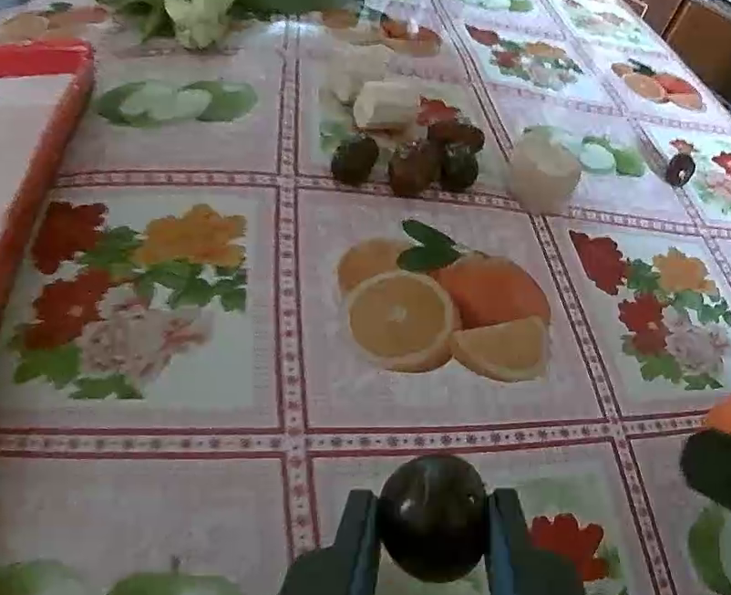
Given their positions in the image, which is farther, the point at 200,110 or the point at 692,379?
the point at 200,110

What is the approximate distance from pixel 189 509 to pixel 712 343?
24.2 cm

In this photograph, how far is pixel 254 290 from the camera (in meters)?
0.203

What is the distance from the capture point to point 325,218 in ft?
0.766

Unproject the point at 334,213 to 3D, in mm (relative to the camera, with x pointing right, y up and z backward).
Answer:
(-14, 36, -237)

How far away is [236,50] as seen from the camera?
312 mm

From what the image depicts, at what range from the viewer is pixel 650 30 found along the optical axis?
0.512 meters

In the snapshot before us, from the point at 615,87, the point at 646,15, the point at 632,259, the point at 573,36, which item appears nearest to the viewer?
the point at 632,259

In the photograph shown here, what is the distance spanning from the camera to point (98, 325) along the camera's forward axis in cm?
18.1

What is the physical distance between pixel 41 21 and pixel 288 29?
184 mm

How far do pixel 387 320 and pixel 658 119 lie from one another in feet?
1.017

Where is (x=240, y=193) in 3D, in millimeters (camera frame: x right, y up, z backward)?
(-54, 45, -234)

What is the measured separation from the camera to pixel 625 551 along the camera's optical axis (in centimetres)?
16.3

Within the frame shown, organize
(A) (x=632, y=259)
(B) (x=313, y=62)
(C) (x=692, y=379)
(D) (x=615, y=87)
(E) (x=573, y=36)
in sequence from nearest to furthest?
(C) (x=692, y=379), (A) (x=632, y=259), (B) (x=313, y=62), (D) (x=615, y=87), (E) (x=573, y=36)

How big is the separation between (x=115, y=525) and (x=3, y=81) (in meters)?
0.251

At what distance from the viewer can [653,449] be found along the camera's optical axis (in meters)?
0.192

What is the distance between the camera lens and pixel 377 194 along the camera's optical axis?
0.821 feet

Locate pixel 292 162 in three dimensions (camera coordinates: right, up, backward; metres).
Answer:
(-0.034, 0.062, -0.252)

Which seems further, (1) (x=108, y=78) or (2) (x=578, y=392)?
(1) (x=108, y=78)

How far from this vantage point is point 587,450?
18.7 cm

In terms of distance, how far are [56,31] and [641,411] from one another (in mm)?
410

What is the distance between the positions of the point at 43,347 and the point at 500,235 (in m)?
0.195

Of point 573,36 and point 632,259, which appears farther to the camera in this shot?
point 573,36
